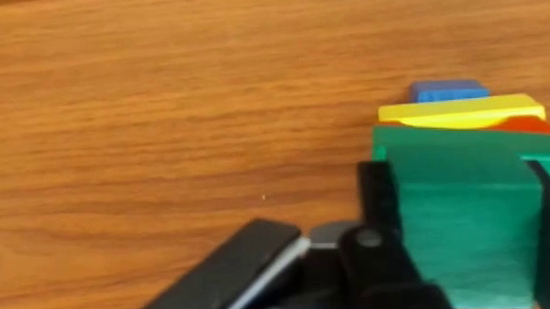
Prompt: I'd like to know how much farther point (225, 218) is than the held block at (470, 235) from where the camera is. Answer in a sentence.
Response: Point (225, 218) is farther from the camera than the held block at (470, 235) by 0.193 metres.

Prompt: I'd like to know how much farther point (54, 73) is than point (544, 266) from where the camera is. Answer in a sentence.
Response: Point (54, 73) is farther from the camera than point (544, 266) by 0.196 metres.

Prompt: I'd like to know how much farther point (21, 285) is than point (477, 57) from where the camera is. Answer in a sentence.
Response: Point (21, 285) is farther from the camera than point (477, 57) by 0.054 metres.

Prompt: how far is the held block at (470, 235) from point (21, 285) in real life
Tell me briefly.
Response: Straight-line distance, point (21, 285) to the held block at (470, 235): 0.277 metres.

